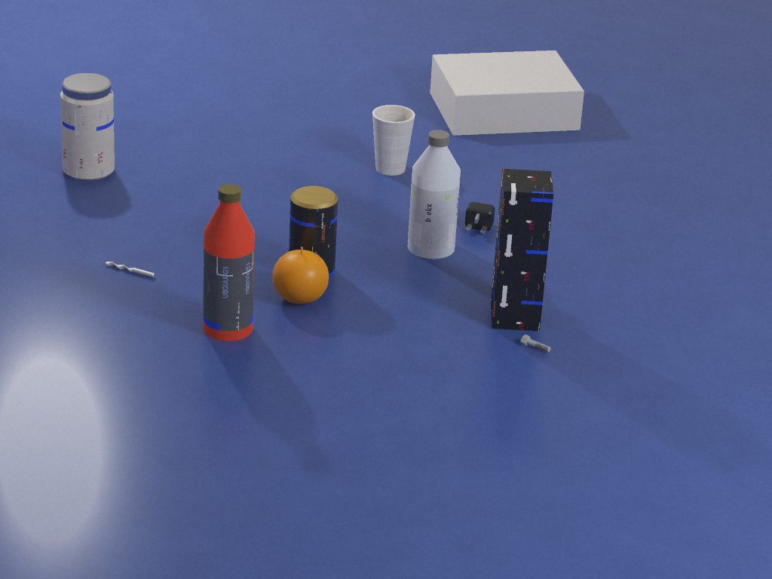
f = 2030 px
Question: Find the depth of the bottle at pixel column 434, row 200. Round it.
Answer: It's 2.9 meters away.

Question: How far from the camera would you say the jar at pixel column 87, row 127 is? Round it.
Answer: About 3.0 meters.

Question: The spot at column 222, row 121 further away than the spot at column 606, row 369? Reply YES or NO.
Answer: YES

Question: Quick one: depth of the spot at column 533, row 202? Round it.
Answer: Close to 2.7 meters.

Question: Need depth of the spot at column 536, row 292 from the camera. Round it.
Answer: The camera is 2.7 meters from the spot at column 536, row 292.

